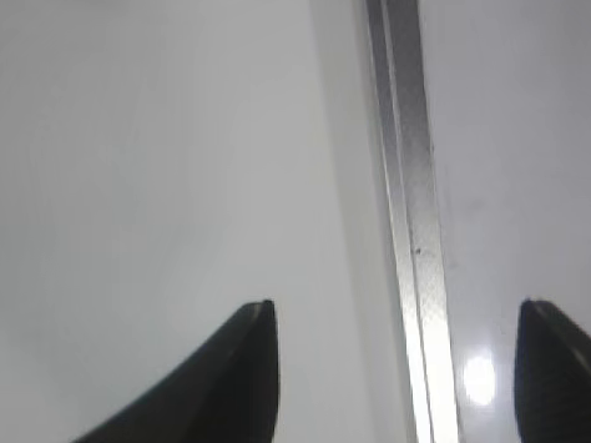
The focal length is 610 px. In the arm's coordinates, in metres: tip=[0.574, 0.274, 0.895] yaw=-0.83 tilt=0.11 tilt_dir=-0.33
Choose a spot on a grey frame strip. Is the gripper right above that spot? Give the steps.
Grey frame strip: pixel (427, 288)
Spot straight below the gripper: (367, 189)
Gap right in the picture ≈ 0.024 m
Gap up in the picture ≈ -0.041 m
Picture right, in the arm's axes = (cos(yaw), sin(yaw)) = (cos(-0.83), sin(-0.83)) = (0.675, -0.738)
Picture up, in the arm's axes = (-sin(yaw), cos(yaw)) = (0.738, 0.675)
Move = gap right * picture right + gap up * picture up = 0.024 * (0.675, -0.738) + (-0.041) * (0.738, 0.675) = (-0.014, -0.045) m
Target = tip + move = (0.574, 0.274) + (-0.014, -0.045) = (0.560, 0.229) m
Distance to move = sqrt((-0.014)^2 + (-0.045)^2) = 0.047 m
Lined up (within 0.02 m)? 0.047 >= 0.02, so no
